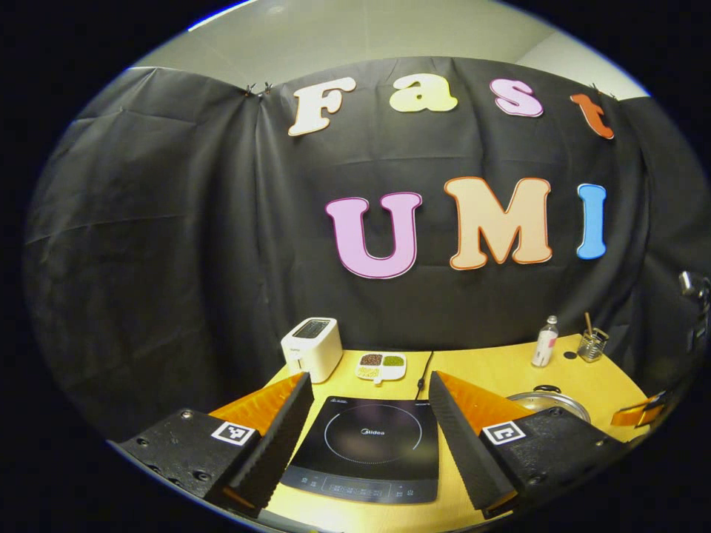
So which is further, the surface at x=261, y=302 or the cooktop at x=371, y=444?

the surface at x=261, y=302

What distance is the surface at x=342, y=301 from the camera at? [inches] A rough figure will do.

31 inches

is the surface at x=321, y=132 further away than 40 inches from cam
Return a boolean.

false

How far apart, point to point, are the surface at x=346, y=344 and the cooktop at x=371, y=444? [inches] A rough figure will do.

19 inches

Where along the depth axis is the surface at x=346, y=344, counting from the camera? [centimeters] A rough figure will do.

81 centimeters

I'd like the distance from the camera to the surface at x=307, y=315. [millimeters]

823 millimeters

